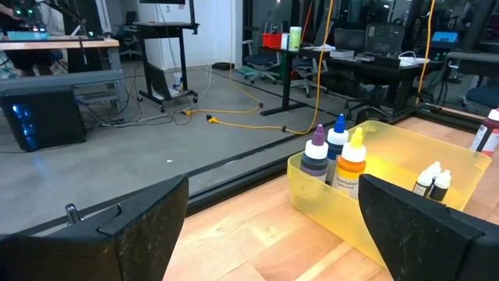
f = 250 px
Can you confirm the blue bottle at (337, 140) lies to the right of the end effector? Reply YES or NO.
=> YES
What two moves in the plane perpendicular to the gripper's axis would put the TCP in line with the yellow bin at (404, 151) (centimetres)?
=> To center the yellow bin at (404, 151) on the tool axis, the gripper moves 26.3 cm to the right and 11.3 cm down.
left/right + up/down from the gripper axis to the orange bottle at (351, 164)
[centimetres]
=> Move the gripper 10.8 cm to the right and 7.1 cm down.
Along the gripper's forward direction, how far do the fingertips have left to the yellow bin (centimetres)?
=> That'd be 32.3 cm.
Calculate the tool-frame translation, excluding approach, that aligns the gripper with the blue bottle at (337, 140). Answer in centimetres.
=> To center the blue bottle at (337, 140) on the tool axis, the gripper moves 10.5 cm to the right and 5.9 cm down.
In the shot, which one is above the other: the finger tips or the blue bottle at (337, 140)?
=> In the shot, the blue bottle at (337, 140) is above the finger tips.
